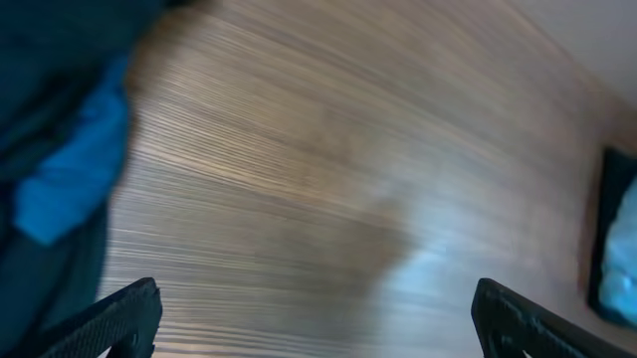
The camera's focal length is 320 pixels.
How far should the end effector advance along its axis to be level with the blue garment at (61,194) in millimetres? No need to be exact. Don't use digits. One hundred five millimetres.
Tell me if the blue garment at (61,194) is further right than the fingers. No.
